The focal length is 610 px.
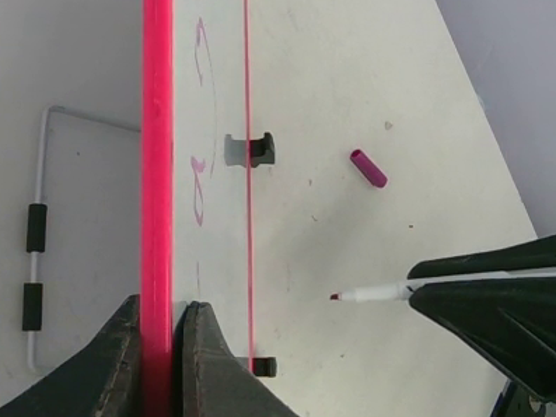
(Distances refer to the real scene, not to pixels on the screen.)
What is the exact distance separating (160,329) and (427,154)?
557 millimetres

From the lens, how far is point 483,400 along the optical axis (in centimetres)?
65.1

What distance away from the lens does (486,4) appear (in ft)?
2.36

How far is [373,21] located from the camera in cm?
59.9

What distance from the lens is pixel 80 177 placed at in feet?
1.14

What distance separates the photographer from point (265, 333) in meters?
0.44

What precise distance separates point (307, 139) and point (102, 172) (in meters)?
0.20

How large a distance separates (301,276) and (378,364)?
0.394 ft

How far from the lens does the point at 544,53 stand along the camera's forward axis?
722 mm

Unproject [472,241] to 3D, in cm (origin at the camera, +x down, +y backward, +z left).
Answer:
(3.6, -67.9, -20.3)

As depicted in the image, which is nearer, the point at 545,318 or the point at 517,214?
the point at 545,318

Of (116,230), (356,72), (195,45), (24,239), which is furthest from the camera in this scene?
(356,72)

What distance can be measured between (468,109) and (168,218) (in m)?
0.65

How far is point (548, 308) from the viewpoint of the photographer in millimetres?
278

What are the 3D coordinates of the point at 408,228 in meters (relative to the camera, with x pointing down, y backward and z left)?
(0.020, -0.594, -0.119)

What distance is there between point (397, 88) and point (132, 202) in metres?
0.33

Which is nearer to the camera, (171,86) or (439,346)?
(171,86)

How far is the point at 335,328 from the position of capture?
498 mm

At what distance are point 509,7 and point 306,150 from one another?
353mm

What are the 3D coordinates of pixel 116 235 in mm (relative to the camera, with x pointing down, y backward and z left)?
(17, -360, 99)

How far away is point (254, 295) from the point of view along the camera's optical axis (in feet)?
1.43

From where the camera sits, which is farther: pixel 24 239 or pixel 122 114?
pixel 122 114

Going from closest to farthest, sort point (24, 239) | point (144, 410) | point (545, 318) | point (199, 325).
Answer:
point (144, 410) < point (199, 325) < point (545, 318) < point (24, 239)
